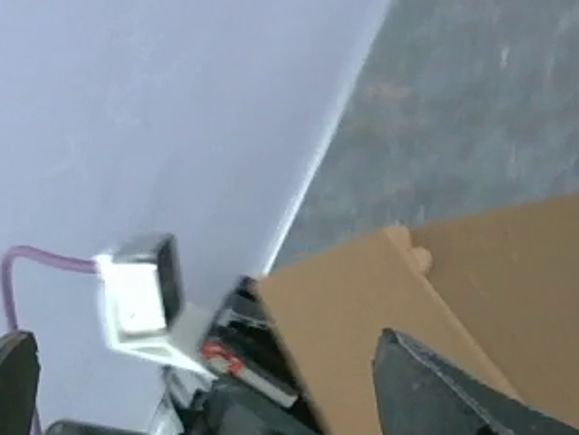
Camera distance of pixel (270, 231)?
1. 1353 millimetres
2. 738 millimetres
2
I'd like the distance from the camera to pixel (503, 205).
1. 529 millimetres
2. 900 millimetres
1
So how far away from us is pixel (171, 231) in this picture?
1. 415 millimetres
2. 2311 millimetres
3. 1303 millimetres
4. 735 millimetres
4
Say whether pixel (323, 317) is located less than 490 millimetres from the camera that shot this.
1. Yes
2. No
1
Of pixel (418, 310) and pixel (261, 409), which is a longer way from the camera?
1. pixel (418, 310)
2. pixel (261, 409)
2
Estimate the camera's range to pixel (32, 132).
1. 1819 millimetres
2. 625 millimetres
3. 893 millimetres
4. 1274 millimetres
2
